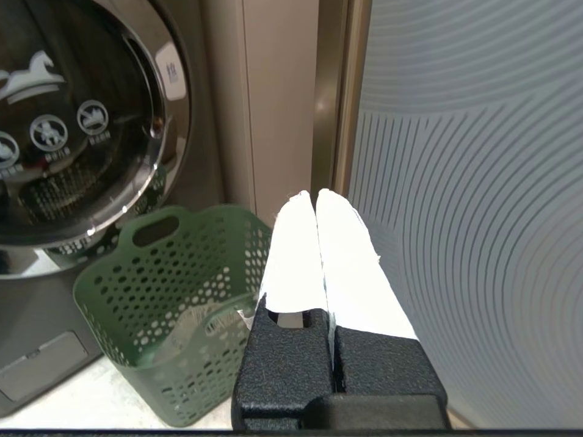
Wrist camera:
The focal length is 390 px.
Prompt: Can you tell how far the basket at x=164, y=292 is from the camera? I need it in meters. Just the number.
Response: 0.874

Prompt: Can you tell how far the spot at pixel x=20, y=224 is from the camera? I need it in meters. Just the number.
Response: 0.634

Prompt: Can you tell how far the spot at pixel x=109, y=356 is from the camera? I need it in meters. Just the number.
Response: 0.606

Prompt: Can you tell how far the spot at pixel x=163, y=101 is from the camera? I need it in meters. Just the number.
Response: 0.723

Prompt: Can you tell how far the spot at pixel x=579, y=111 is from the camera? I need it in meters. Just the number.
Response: 0.364

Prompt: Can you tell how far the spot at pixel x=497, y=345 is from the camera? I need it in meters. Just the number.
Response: 0.579

